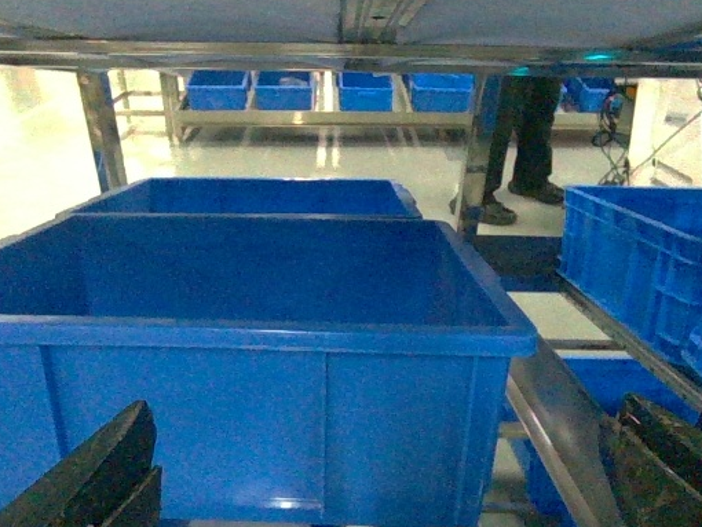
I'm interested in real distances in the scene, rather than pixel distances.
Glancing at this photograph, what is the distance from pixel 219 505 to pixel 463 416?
19.3 cm

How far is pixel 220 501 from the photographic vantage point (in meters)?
0.406

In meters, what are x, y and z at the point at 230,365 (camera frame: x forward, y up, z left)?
(0.365, -0.068, 0.080)

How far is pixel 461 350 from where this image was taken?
0.351 m

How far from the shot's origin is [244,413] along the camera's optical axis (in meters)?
0.378

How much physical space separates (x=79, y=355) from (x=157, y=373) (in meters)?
0.053

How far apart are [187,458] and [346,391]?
0.423 ft

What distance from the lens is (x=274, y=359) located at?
363 millimetres

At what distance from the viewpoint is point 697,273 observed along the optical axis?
0.654 metres

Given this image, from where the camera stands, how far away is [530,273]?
3.481ft

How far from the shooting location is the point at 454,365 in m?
0.364

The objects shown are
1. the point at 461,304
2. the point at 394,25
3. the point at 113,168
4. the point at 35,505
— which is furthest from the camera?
the point at 113,168

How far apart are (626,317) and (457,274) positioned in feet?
1.330

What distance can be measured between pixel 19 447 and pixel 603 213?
2.713ft

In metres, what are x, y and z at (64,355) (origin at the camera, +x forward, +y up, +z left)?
(0.364, -0.062, 0.192)

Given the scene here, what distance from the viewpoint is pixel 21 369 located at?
367mm

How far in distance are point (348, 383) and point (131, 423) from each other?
0.288 meters

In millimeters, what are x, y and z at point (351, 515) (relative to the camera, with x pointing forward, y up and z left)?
(409, -189, 0)

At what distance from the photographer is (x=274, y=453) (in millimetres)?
390

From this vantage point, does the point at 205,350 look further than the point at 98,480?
Yes

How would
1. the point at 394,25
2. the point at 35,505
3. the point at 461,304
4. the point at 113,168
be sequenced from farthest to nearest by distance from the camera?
the point at 113,168 > the point at 461,304 > the point at 394,25 > the point at 35,505

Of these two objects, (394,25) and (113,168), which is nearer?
(394,25)

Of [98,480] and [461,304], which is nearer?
[98,480]
